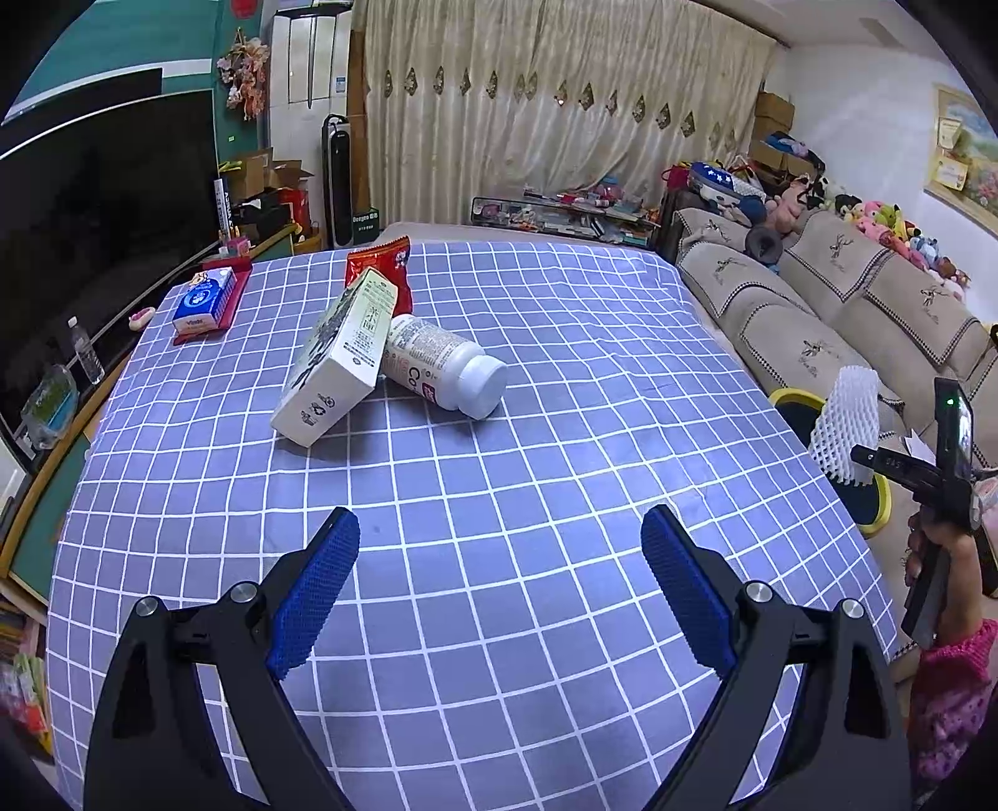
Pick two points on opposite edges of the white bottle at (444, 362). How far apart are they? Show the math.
Real span ≈ 4.4 cm
Edge pixels: (428, 399), (457, 335)
Apparent span = √((457 − 428)² + (399 − 335)²) = 70 px
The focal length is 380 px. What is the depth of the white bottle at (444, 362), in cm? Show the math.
Depth = focal length × real span ÷ apparent span = 380 × 4.4 ÷ 70 = 23.9 cm
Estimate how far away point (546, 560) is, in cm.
18.7
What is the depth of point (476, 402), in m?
0.23
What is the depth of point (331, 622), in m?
0.15
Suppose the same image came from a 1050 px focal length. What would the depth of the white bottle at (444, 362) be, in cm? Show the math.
Depth = focal length × real span ÷ apparent span = 1050 × 4.4 ÷ 70 = 66.0 cm
